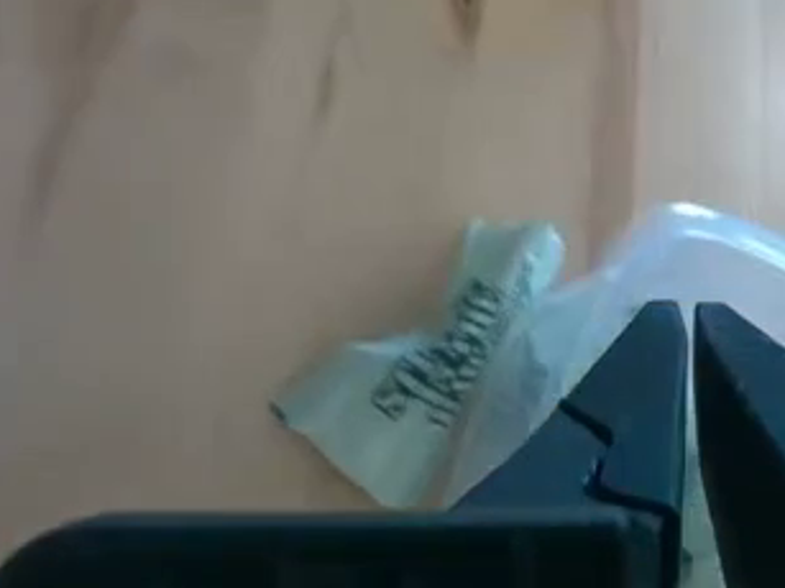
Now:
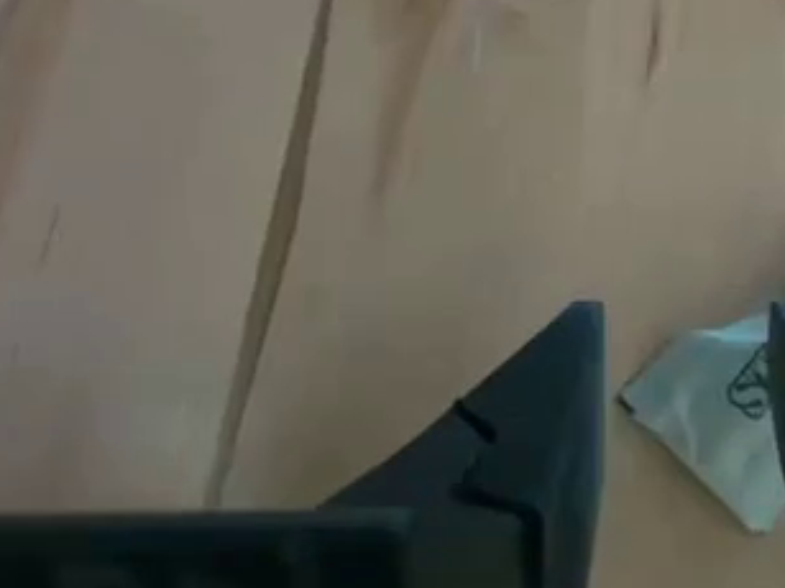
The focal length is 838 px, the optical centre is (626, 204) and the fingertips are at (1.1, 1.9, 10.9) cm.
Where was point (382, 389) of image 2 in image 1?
[28, 401]
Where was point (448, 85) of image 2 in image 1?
[114, 116]
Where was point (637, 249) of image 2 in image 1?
[297, 273]
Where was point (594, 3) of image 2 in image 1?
[268, 47]
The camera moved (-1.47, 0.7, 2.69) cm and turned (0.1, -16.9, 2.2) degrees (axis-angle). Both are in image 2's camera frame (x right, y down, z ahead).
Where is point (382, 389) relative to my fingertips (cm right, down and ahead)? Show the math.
In image 1: (28, 401)
Lens distortion: small, but there's too little parallax to triangulate reliably
Estimated depth ≈ 11.8 cm
Right of the camera = (x − centre x) × depth / focal length = (382 − 626) × 11.8 / 838 = -3.4 cm
Down from the camera = (y − centre y) × depth / focal length = (389 − 204) × 11.8 / 838 = 2.6 cm
Offset = (right, down, depth) − fingertips = (-3.4, 2.6, 11.8) − (1.1, 1.9, 10.9) = (-4.5, 0.7, 0.9) cm
Between the fingers? maybe
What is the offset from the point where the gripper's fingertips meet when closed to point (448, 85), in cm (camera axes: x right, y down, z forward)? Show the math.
In image 1: (114, 116)
Lens distortion: small
Corrected for the turn = (114, 116) rotated by (-0.1, 16.9, -2.2) degrees = (406, 141)
Shift in y = 141 − 85 = 56 px
Pixels from centre = 141 − 204 = -63 px
Depth = (focal length × move down − pixels from centre × move ahead) / shift = (838 × 0.7 − (-63) × 2.69) / 56 = (586.6 − (-169.47)) / 56 = 756.07 / 56 = 13.5 cm
Right of the camera = (x − centre x) × depth / focal length = (448 − 626) × 13.5 / 838 = -2.9 cm
Down from the camera = (y − centre y) × depth / focal length = (85 − 204) × 13.5 / 838 = -1.9 cm
Offset = (right, down, depth) − fingertips = (-2.9, -1.9, 13.5) − (1.1, 1.9, 10.9) = (-4.0, -3.8, 2.6) cm
Between the fingers? no
